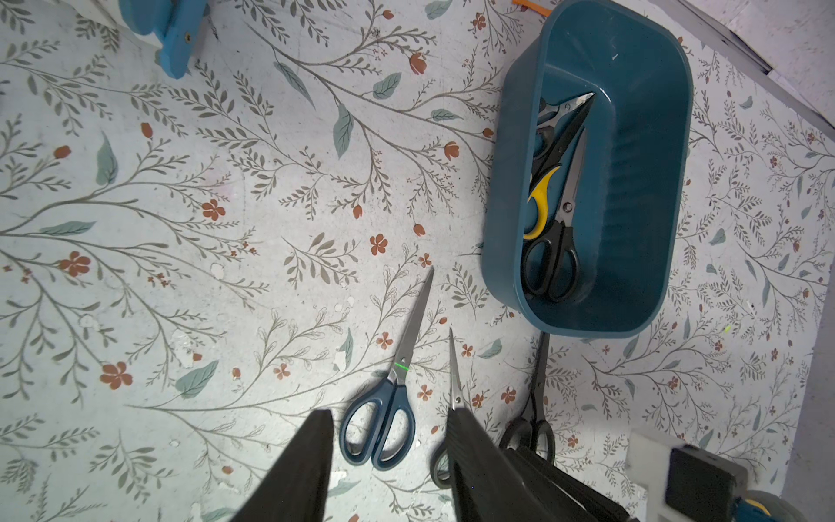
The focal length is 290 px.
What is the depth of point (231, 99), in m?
0.206
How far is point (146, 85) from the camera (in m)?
0.192
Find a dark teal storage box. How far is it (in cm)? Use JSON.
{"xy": [641, 181], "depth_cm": 28.1}
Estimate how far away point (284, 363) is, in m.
0.225
